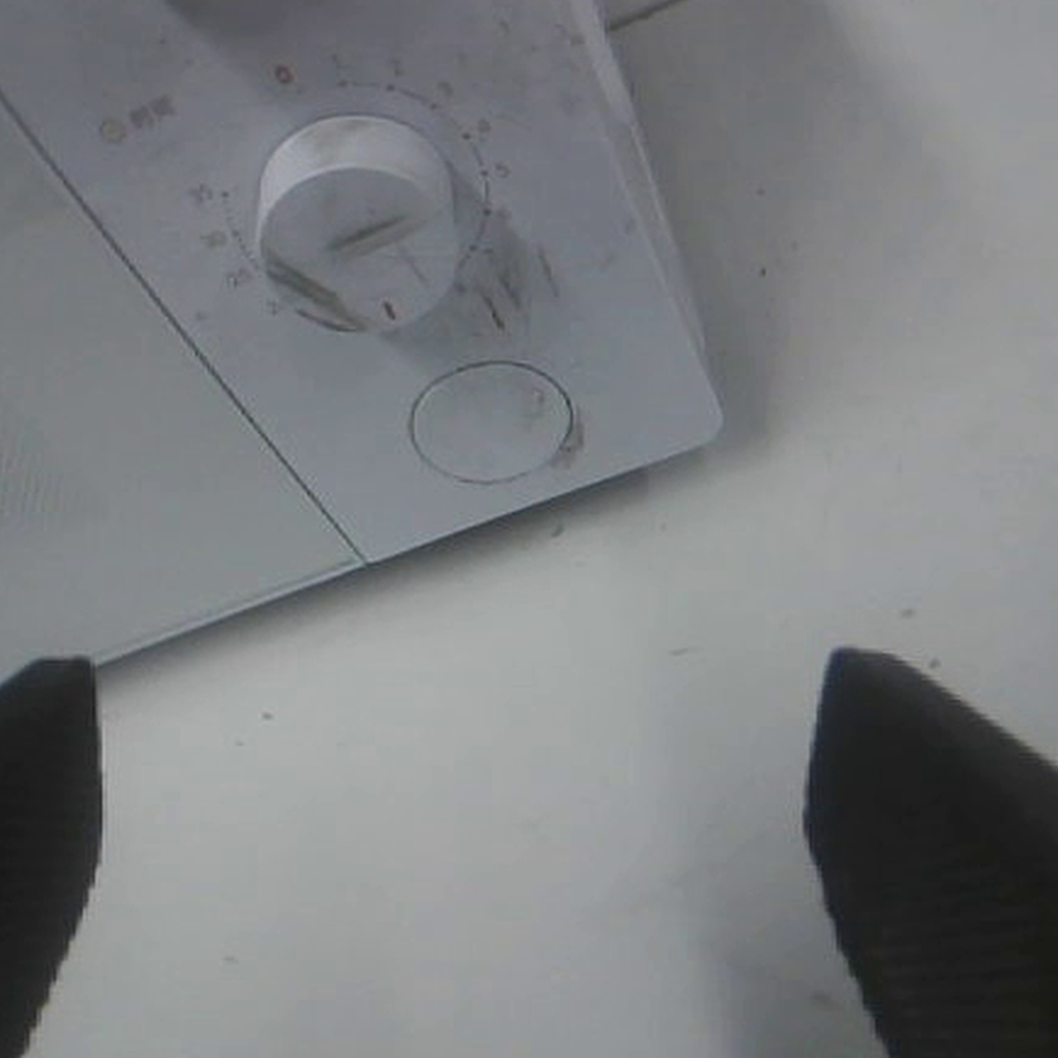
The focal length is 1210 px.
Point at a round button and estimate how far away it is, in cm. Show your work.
Location: (493, 422)
Edge pixels: (413, 424), (571, 424)
Apparent size = 571 − 413 = 158 px
Physical size ≈ 3.5 cm
Distance = focal length × physical size ÷ apparent size = 1210 × 3.5 ÷ 158 = 26.8 cm
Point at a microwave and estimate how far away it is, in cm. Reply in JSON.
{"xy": [164, 254], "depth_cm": 23.4}
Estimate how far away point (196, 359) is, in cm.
25.2
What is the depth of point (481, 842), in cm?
25.2
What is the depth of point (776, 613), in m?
0.258
